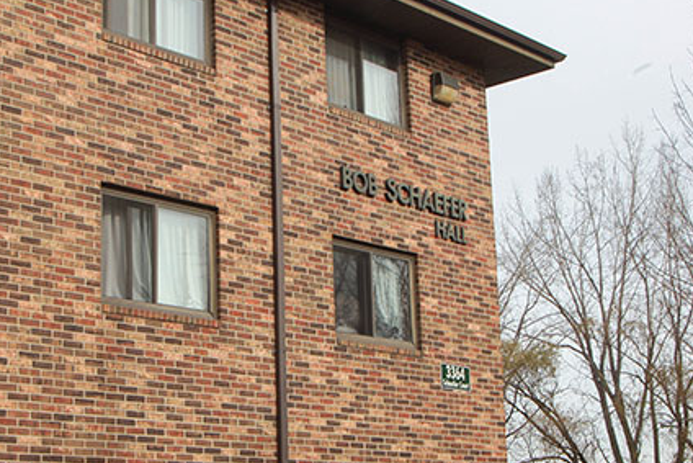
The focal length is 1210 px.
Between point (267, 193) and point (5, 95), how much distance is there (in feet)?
11.8

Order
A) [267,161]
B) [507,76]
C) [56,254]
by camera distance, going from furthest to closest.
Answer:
[507,76], [267,161], [56,254]

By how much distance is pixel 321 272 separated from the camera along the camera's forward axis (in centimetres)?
1459

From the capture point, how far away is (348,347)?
1470 centimetres

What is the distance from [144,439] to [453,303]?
5.71 m

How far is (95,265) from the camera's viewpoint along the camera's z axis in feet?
39.5

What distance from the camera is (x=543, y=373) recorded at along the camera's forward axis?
47016mm

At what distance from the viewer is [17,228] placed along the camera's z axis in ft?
37.5

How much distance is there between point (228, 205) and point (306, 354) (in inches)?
78.3

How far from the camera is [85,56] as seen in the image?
1254 cm

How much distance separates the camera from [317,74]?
605 inches

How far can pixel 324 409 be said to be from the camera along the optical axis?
557 inches

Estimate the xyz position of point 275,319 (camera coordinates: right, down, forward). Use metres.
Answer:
(-0.82, 1.01, 13.79)

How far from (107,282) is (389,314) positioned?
14.7 ft

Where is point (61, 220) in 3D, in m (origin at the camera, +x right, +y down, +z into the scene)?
(-2.83, -0.12, 11.85)

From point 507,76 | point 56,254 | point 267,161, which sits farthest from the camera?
point 507,76

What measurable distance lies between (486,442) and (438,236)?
2.84 m

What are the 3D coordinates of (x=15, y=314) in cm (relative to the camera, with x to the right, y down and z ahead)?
(-313, 79, 1123)

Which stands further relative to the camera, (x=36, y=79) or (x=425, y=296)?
(x=425, y=296)

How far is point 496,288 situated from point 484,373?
48.8 inches

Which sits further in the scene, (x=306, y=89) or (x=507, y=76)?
(x=507, y=76)

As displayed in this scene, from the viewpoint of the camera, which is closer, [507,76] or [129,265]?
[129,265]

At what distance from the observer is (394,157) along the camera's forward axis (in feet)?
52.9
